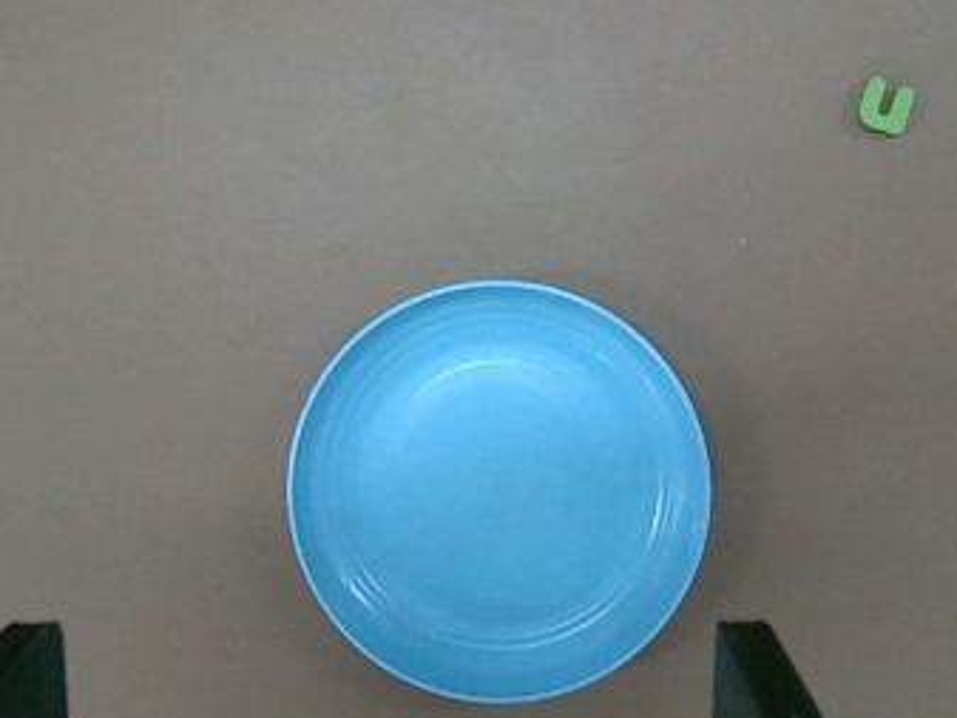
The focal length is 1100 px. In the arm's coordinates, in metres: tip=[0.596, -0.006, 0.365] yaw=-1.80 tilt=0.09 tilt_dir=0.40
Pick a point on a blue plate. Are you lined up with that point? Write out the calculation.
Blue plate: pixel (501, 483)
Spot straight below the gripper: (485, 344)
Offset right in the image ~ 0.006 m
Offset up in the image ~ -0.067 m
Image right, in the arm's axes = (cos(yaw), sin(yaw)) = (cos(-1.80), sin(-1.80)) = (-0.227, -0.974)
Image up, in the arm's axes = (-sin(yaw), cos(yaw)) = (0.974, -0.227)
Move = offset right * image right + offset up * image up = 0.006 * (-0.227, -0.974) + (-0.067) * (0.974, -0.227) = (-0.067, 0.009) m
Goal = tip + move = (0.596, -0.006) + (-0.067, 0.009) = (0.529, 0.003) m
Length of the move = sqrt((-0.067)**2 + 0.009**2) = 0.068 m
Lined up (within 0.02 m)? 0.068 >= 0.02, so no
